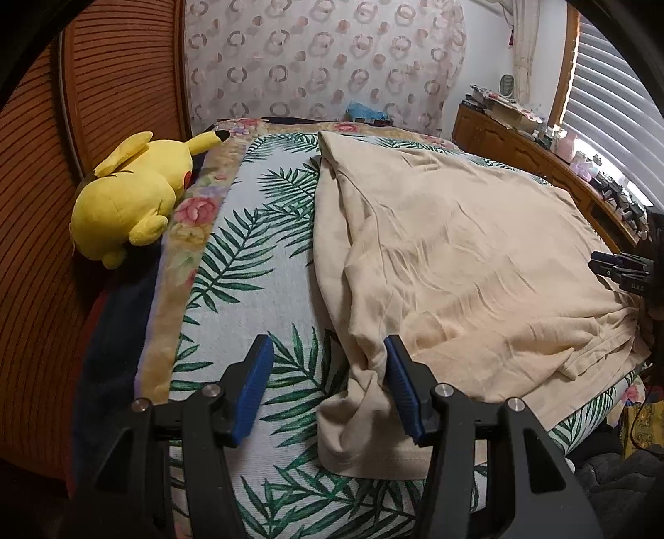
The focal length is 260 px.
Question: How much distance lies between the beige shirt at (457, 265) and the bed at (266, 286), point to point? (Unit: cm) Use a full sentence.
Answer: The beige shirt at (457, 265) and the bed at (266, 286) sit about 13.5 cm from each other.

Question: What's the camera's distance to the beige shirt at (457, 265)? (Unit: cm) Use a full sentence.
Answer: The beige shirt at (457, 265) has a depth from the camera of 17.2 cm.

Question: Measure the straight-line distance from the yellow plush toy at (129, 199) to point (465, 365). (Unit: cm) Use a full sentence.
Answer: The estimated distance from point (465, 365) to the yellow plush toy at (129, 199) is 53.4 cm.

